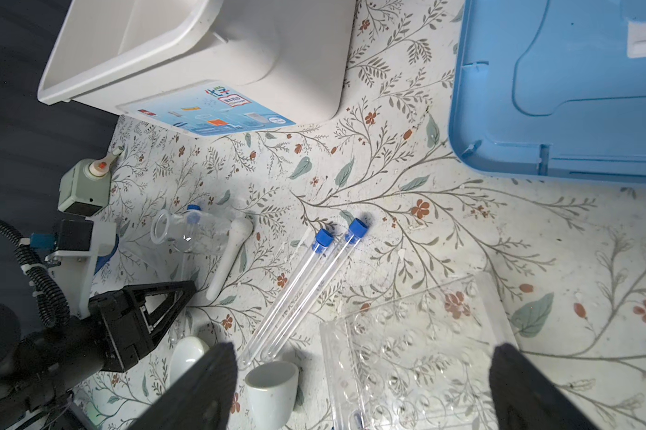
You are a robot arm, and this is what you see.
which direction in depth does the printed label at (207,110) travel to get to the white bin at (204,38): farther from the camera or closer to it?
closer

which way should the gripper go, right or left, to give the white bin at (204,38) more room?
right

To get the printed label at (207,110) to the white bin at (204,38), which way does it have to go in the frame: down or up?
up

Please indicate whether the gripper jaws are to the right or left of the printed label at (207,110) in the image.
right

